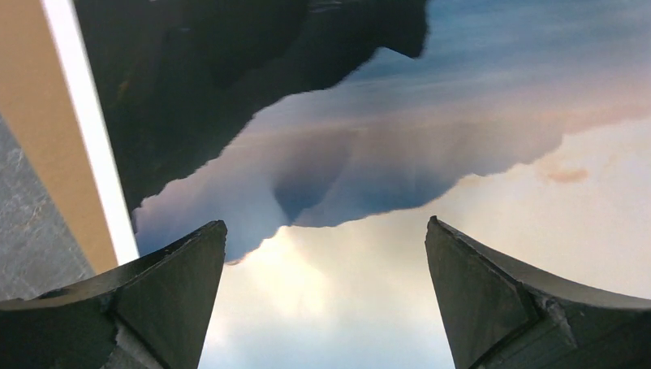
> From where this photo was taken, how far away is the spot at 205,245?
It's 12.4cm away.
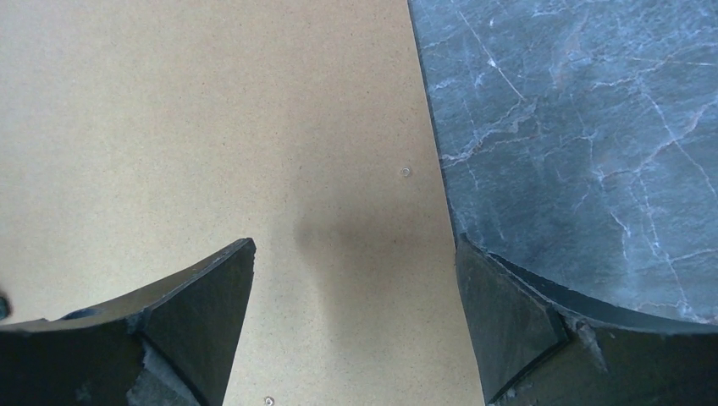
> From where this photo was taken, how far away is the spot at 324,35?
It's 17.7cm away.
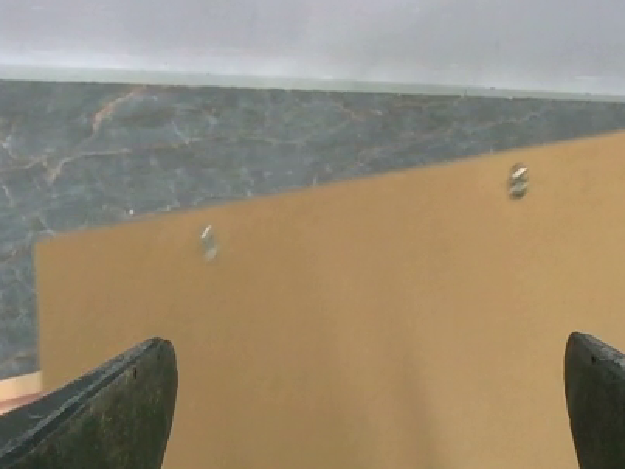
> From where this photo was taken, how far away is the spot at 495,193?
It's 40.7cm away.
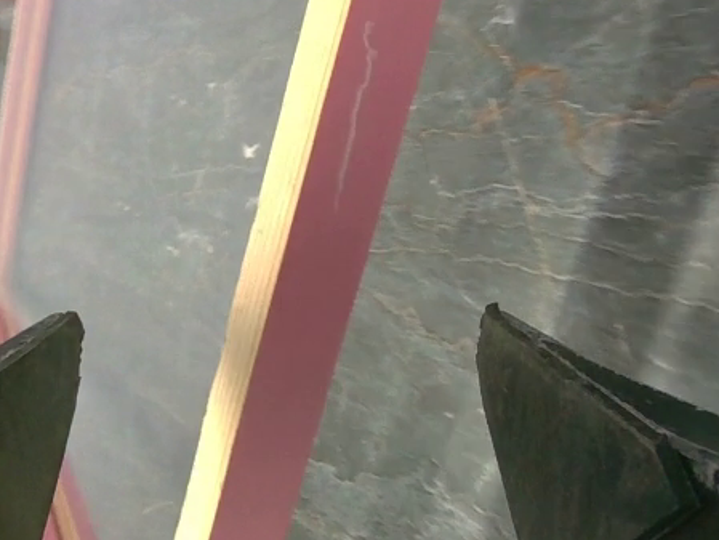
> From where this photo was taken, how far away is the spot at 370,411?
It's 24.5cm away.
